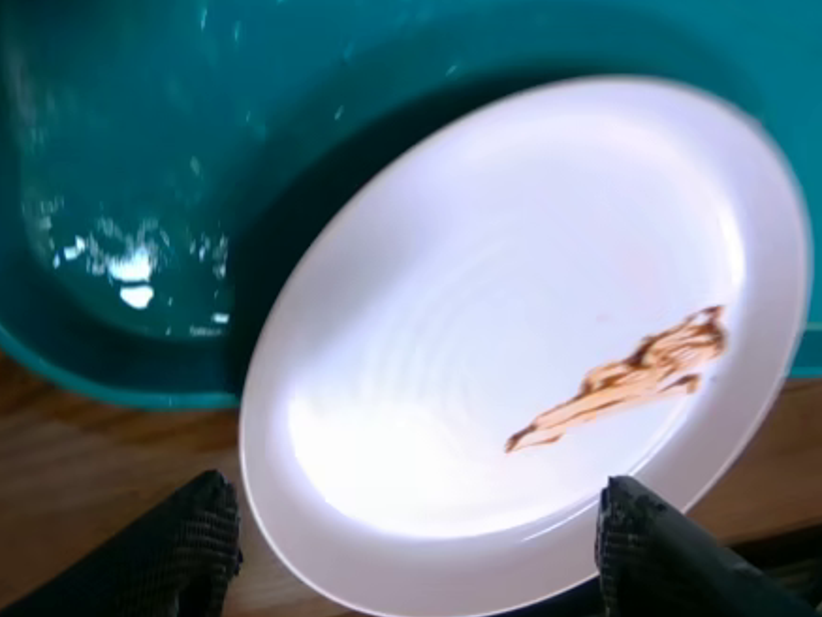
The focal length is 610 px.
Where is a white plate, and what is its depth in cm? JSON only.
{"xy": [589, 215], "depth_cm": 19.2}
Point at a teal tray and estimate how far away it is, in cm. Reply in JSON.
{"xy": [172, 93], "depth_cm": 13.8}
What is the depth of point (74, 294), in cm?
15.6
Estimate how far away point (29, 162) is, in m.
0.14
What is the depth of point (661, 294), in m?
0.22
